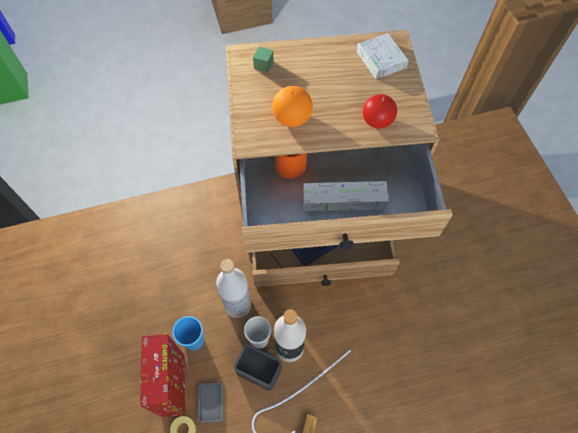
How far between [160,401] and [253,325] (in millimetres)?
328

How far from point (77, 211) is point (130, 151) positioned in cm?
106.3

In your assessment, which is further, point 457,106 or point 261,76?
point 457,106

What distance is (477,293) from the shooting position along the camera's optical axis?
1453 millimetres

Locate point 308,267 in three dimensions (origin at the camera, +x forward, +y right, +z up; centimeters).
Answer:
(137.3, 5.1, -13.7)

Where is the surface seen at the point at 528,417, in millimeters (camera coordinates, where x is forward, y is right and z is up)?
(1306, 596, -501)

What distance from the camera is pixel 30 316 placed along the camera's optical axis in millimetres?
1408

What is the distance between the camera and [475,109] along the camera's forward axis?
1921 mm

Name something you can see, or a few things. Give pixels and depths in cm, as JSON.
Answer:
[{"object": "bin", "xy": [258, 367], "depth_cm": 135.0}, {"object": "cup", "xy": [188, 332], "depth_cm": 138.3}, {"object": "bottle", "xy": [290, 336], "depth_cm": 117.2}, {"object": "box", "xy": [345, 196], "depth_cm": 105.4}]

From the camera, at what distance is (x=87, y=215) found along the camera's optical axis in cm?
155.8

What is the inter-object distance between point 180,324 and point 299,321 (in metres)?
0.335

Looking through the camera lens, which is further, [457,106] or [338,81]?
[457,106]

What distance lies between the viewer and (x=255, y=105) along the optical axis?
1.079 metres

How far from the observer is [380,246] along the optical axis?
4.940 ft

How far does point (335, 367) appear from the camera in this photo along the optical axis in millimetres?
1355

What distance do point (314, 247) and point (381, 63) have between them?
0.592m

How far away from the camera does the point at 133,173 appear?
2505 mm

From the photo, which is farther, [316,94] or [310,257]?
[310,257]
